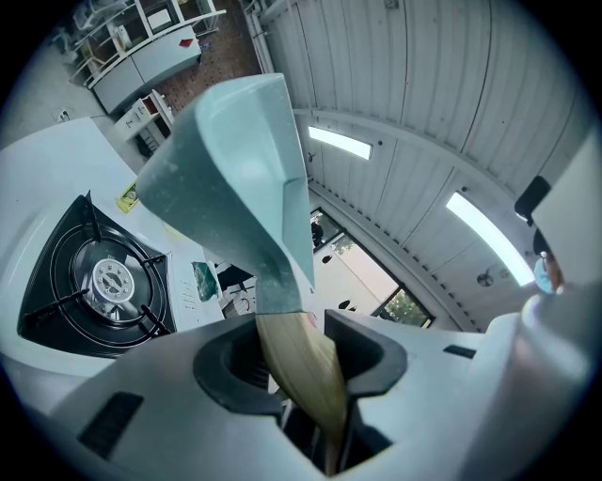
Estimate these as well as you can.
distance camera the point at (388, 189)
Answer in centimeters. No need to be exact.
About 208 cm.
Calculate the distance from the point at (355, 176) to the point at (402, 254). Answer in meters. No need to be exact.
About 1.80 m.
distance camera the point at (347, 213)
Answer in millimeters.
About 3154 mm.
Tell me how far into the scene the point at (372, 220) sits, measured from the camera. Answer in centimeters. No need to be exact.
About 291 cm.
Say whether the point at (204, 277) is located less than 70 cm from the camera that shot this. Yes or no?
Yes.
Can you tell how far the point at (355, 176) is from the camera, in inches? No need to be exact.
About 101 in.
